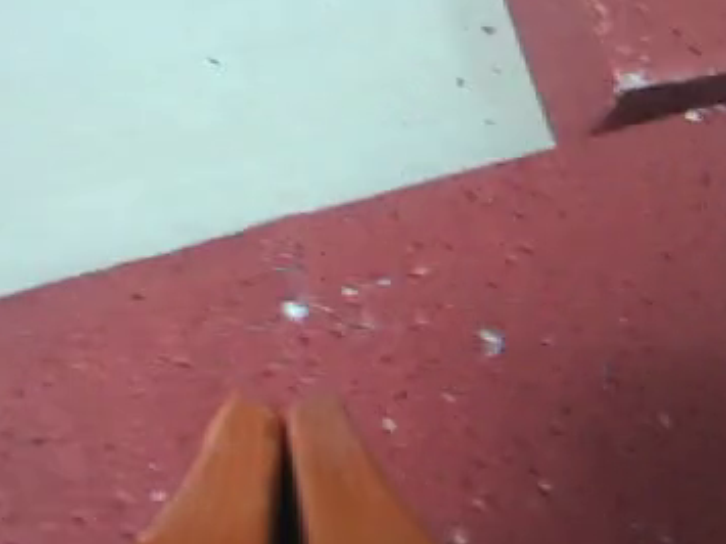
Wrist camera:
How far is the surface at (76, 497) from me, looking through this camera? 19.9 cm
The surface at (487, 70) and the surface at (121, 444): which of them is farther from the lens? the surface at (487, 70)
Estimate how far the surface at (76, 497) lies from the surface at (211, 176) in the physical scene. 10.4 cm
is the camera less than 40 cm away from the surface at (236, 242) yes
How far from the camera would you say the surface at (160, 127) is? 27.6 cm
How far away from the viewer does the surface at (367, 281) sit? 22.0 cm
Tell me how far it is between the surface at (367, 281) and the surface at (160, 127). 9.1 cm
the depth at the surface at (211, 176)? 27.4 cm
